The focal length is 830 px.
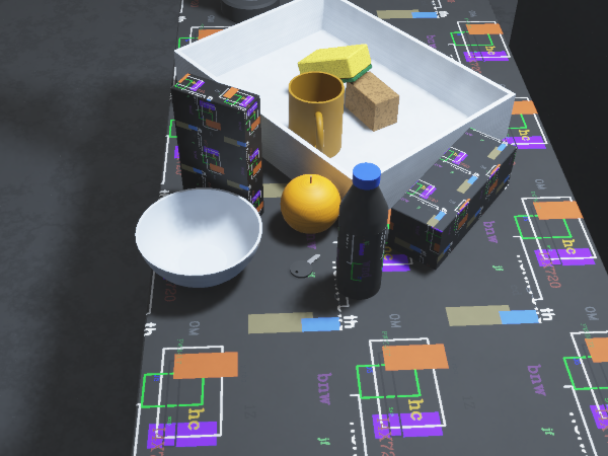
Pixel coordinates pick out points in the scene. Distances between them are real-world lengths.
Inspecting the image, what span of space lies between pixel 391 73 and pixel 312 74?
0.717 feet

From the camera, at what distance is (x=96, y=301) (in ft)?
5.87

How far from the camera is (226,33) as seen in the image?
1.27 m

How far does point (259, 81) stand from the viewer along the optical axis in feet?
4.26

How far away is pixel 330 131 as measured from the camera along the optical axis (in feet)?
3.71

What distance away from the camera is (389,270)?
1013 millimetres

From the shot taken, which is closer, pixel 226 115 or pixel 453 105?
pixel 226 115

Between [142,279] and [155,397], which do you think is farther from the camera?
[142,279]

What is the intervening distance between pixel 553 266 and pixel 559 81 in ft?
2.21

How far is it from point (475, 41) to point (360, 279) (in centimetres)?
62.3

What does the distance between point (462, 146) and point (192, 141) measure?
352mm

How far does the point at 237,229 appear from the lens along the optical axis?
3.383 feet

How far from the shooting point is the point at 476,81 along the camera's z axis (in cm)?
119.2

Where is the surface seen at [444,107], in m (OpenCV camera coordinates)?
(0.212, -0.182, 1.253)

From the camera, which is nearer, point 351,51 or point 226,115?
point 226,115

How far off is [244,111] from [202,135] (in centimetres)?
8.1

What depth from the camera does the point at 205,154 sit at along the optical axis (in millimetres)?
1011

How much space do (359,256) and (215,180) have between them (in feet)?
0.73

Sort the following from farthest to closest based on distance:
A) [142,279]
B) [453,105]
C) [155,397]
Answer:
[142,279] > [453,105] > [155,397]

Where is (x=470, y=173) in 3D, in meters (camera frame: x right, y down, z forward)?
(0.210, -0.068, 1.043)

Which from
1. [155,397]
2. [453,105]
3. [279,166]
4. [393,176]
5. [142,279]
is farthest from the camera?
[142,279]

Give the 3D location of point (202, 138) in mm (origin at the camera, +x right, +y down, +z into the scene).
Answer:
(-122, -108, 995)

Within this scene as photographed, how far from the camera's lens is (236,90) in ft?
3.16
